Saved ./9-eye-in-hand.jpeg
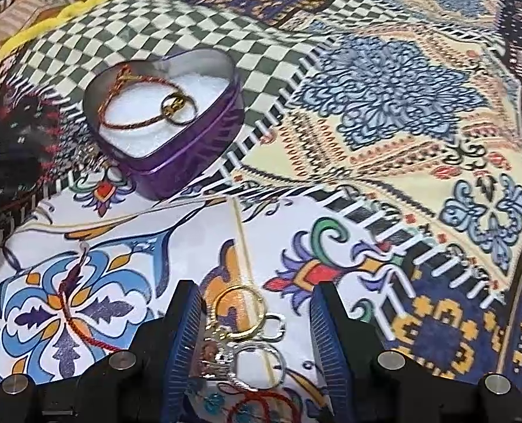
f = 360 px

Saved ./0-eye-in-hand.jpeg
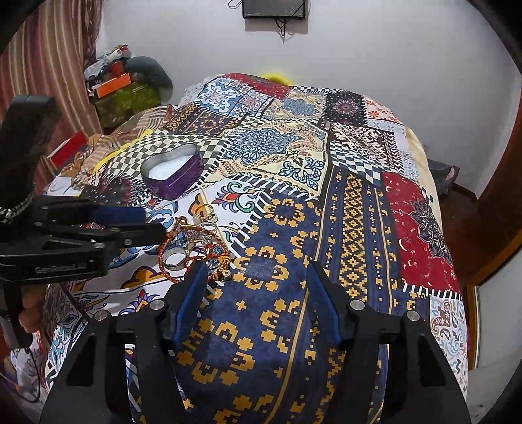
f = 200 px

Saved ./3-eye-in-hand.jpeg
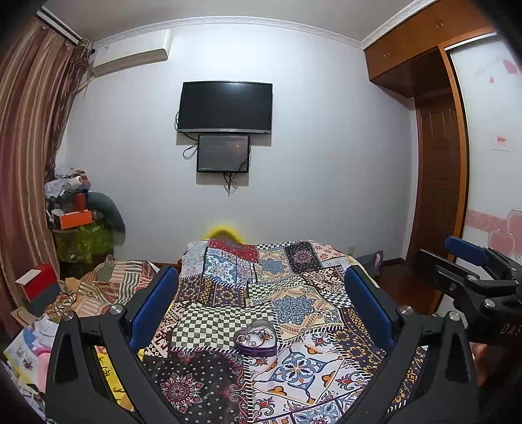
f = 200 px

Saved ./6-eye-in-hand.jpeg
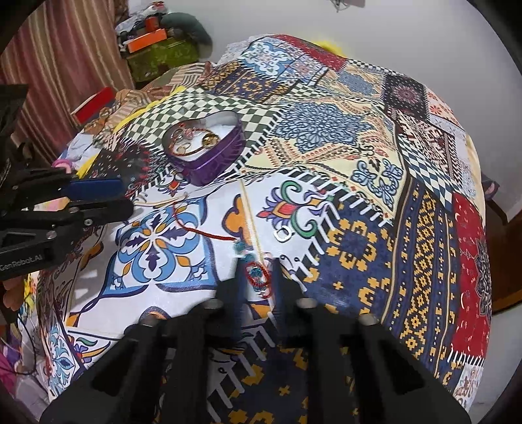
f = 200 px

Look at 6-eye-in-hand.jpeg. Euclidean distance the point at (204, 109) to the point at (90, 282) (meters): 0.283
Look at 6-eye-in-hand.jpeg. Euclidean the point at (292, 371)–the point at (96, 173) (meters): 0.369
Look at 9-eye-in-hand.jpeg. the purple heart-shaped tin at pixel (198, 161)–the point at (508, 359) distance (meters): 0.190
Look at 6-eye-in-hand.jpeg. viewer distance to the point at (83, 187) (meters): 0.119
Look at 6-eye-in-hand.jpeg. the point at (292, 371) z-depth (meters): 0.077
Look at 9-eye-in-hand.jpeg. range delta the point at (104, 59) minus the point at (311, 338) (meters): 0.131
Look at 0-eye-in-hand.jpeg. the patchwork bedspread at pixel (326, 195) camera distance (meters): 0.230
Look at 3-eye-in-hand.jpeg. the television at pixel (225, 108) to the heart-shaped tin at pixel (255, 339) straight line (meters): 1.488
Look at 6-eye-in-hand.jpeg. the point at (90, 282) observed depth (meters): 0.105
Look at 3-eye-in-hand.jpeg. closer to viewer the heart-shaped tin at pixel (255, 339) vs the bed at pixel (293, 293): heart-shaped tin
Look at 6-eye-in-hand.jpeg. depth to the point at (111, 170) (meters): 0.242
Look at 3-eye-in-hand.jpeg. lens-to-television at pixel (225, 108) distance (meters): 1.380
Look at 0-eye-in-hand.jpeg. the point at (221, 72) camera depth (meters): 1.213
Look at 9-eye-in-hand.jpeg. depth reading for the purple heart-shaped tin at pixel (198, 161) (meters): 0.199
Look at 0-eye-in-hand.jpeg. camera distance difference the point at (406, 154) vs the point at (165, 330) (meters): 0.335
